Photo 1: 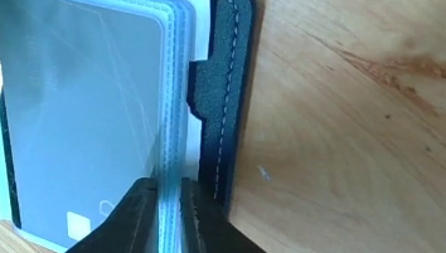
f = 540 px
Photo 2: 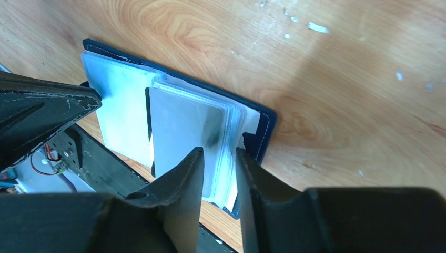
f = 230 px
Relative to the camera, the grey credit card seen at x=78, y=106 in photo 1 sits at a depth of 0.151 m.
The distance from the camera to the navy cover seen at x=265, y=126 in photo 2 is 0.131 m.
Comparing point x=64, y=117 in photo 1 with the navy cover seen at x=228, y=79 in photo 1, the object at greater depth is point x=64, y=117 in photo 1.
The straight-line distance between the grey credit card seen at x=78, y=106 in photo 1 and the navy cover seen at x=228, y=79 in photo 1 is 0.047 m.
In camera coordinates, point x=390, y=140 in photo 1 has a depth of 0.125 m.
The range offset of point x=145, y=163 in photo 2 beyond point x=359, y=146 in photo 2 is 0.104 m.
